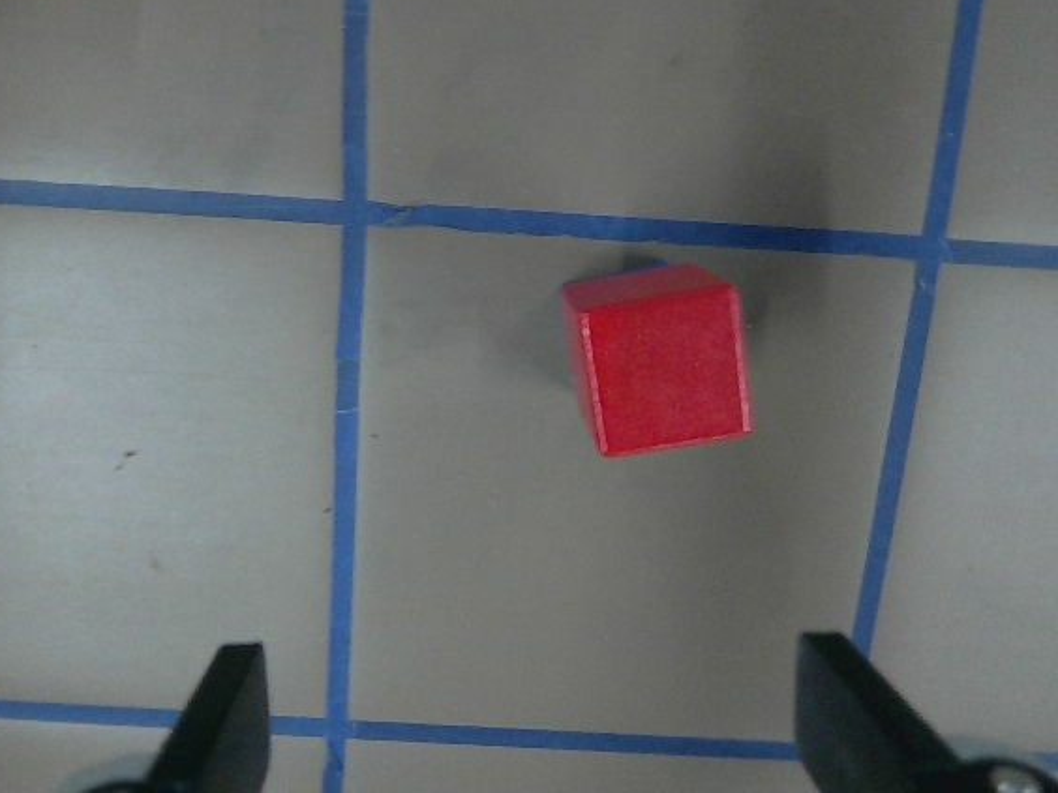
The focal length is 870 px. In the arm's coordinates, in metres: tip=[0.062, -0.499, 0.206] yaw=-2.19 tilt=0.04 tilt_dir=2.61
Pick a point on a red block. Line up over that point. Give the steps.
Red block: pixel (655, 332)
Where the gripper would land: (489, 403)
Error right in the image ~ 0.048 m
Error up in the image ~ 0.043 m
Image right, in the arm's axes = (cos(yaw), sin(yaw)) = (cos(-2.19), sin(-2.19)) = (-0.580, -0.814)
Image up, in the arm's axes = (-sin(yaw), cos(yaw)) = (0.814, -0.580)
Move = error right * image right + error up * image up = 0.048 * (-0.580, -0.814) + 0.043 * (0.814, -0.580) = (0.007, -0.064) m
Target = tip + move = (0.062, -0.499) + (0.007, -0.064) = (0.069, -0.563) m
Length of the move = sqrt(0.007**2 + (-0.064)**2) = 0.064 m
Already lined up (within 0.02 m)? 0.064 >= 0.02, so no
